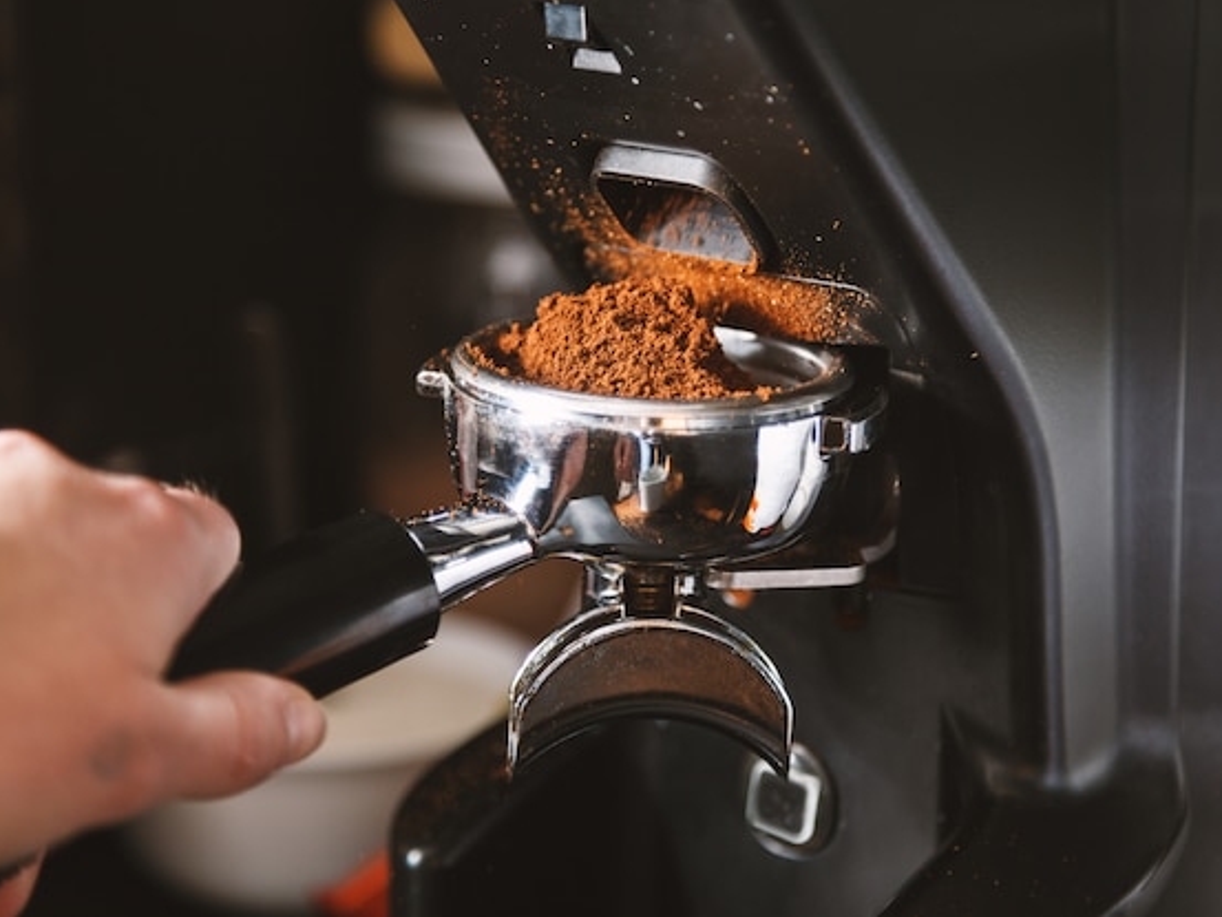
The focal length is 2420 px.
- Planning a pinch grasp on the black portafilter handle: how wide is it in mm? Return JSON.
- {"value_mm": 26}
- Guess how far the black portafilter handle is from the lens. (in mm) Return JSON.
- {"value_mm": 409}
